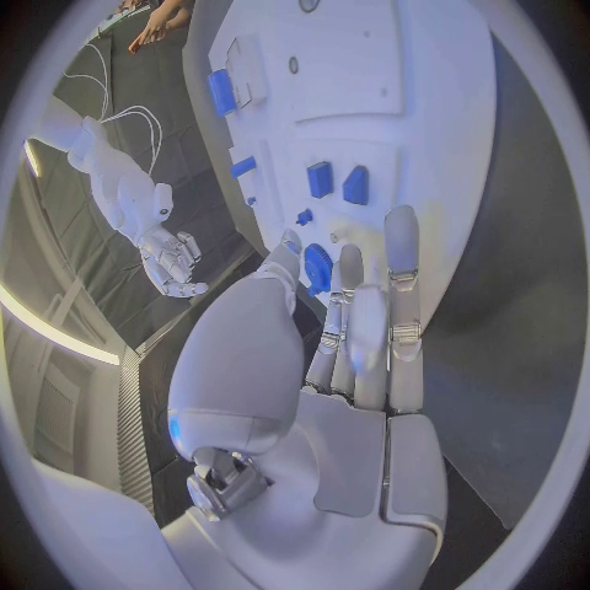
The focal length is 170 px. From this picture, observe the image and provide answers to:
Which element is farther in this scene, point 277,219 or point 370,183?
point 277,219

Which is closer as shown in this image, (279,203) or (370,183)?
(370,183)

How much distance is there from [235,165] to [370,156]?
0.198 metres

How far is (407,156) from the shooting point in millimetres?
76

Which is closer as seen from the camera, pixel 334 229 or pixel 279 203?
pixel 334 229

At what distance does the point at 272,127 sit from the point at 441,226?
196 millimetres

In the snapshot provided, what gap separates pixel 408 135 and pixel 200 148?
121.0 cm

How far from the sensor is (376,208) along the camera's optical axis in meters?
0.109

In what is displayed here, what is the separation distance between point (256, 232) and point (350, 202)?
41.4cm

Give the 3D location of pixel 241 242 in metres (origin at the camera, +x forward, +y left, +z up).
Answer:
(1.394, 0.494, 0.382)

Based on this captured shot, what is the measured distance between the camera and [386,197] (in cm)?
9.8

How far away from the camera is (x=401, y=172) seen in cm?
8.5

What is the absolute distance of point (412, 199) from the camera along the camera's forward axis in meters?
0.088

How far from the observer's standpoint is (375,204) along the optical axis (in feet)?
0.356

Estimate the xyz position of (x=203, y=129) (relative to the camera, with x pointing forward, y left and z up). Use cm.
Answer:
(41.7, 32.8, 46.6)

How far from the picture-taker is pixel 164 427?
2.219 ft

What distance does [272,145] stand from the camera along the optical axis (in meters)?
0.184
